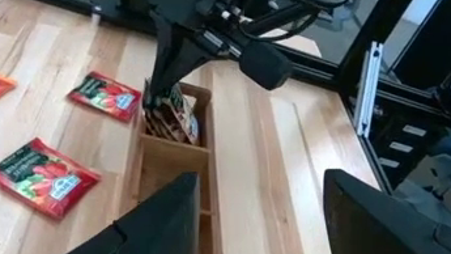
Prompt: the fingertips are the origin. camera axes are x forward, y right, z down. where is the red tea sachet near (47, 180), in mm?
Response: 265, -168, 36

